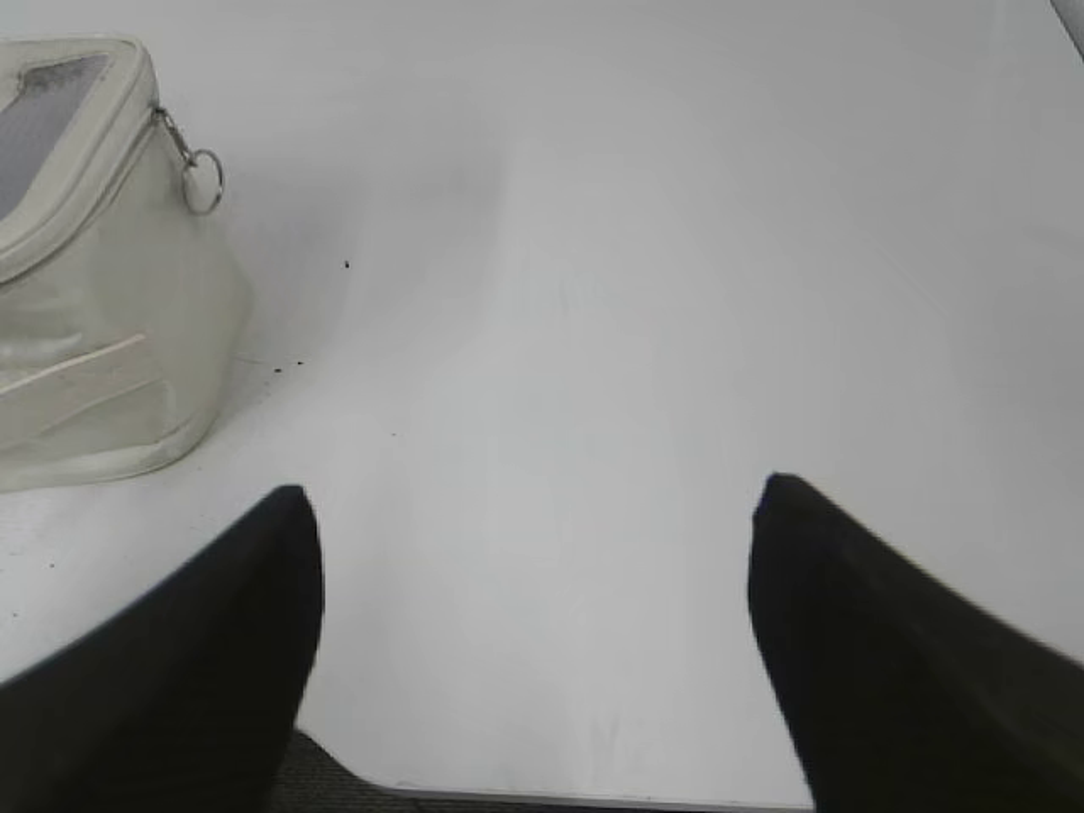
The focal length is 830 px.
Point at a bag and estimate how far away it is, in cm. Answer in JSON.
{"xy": [92, 324], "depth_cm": 31.6}
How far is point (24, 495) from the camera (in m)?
0.386
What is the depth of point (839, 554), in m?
0.094
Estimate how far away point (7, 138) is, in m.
0.316
